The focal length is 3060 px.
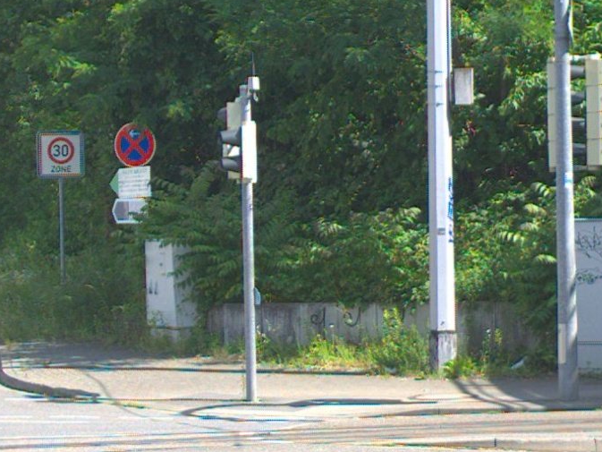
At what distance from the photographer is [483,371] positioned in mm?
34152

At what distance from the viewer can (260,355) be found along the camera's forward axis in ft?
118

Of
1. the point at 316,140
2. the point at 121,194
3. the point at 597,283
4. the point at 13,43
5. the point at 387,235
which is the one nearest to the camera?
the point at 597,283

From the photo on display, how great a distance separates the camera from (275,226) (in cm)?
3695

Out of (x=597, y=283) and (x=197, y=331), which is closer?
(x=597, y=283)

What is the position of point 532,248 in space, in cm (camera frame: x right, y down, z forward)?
(273, 26, 3613)

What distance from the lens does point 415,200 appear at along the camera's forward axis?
124 feet

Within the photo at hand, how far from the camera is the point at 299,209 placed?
36773 mm

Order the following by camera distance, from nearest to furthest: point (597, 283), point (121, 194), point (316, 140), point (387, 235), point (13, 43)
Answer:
point (597, 283) < point (387, 235) < point (316, 140) < point (121, 194) < point (13, 43)

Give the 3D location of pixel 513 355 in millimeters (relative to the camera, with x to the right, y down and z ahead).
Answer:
(2435, 1470, 35038)

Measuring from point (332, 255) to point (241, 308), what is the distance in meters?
1.43

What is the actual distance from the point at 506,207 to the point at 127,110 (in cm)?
693

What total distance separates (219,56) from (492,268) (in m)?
6.27

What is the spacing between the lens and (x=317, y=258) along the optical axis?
3654cm

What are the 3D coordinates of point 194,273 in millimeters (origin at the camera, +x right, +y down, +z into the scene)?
(-1300, 575, 37445)

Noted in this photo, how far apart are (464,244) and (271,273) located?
3.36 metres

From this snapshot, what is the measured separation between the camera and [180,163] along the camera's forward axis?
4172 centimetres

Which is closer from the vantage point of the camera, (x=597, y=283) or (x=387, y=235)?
(x=597, y=283)

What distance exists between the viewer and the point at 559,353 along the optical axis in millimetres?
34760

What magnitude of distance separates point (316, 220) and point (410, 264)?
3092 mm

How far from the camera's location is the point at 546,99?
35.9 m

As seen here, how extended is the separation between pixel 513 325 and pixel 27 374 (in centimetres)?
567

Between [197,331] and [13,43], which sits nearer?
[197,331]
